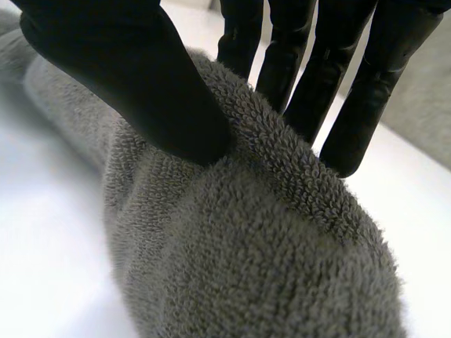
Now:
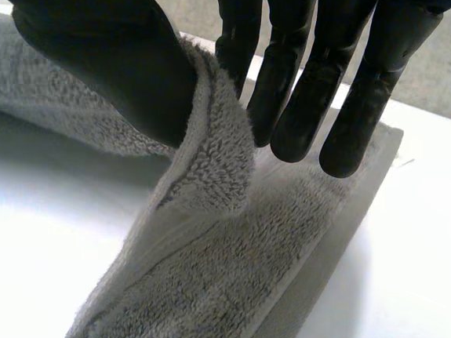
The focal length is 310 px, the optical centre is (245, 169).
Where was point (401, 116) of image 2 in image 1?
out of view
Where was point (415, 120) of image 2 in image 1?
out of view
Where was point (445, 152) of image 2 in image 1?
out of view
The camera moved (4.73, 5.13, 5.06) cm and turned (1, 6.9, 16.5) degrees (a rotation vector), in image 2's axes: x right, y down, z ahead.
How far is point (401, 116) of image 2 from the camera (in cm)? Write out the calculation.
In image 1: out of view, so can't triangulate
Depth ≈ 51.8 cm
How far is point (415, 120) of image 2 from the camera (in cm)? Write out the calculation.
In image 1: out of view, so can't triangulate
Depth ≈ 51.0 cm
